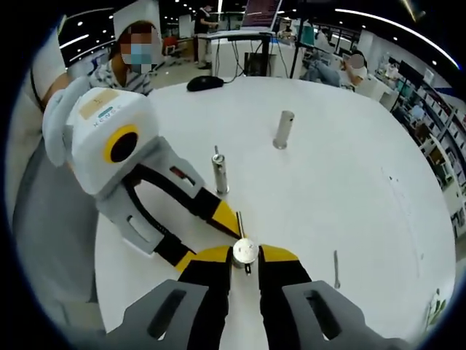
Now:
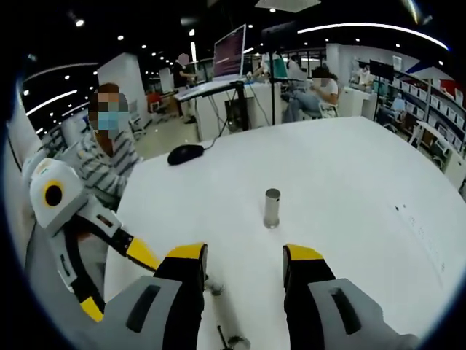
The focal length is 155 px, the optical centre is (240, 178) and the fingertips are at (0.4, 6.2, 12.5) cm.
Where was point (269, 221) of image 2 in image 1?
[277, 143]
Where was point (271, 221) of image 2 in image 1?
[280, 144]
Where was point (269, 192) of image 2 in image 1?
[284, 113]
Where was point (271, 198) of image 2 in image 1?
[285, 117]
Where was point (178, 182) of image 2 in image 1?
[195, 105]
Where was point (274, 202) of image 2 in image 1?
[287, 121]
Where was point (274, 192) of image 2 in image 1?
[289, 113]
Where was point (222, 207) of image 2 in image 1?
[236, 126]
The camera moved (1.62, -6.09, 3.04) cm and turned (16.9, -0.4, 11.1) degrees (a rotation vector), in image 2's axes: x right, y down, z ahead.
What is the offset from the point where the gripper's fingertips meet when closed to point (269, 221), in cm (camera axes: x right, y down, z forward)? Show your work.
Same point in image 1: (277, 143)
Lens distortion: too large to triangulate
Depth ~ 21.8 cm
Right of the camera ~ 4.2 cm
Down from the camera ~ 6.3 cm
Offset = (right, down, depth) - fingertips = (4.2, 6.3, 21.8) - (0.4, 6.2, 12.5) = (3.8, 0.1, 9.3) cm
Would closing now pinch that exact spot? no
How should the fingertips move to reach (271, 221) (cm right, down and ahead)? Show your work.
Same point in image 1: (280, 144)
Lens distortion: too large to triangulate
Depth ~ 21.6 cm
Right of the camera ~ 4.6 cm
Down from the camera ~ 6.3 cm
Offset = (right, down, depth) - fingertips = (4.6, 6.3, 21.6) - (0.4, 6.2, 12.5) = (4.2, 0.1, 9.1) cm
Would closing now pinch that exact spot? no
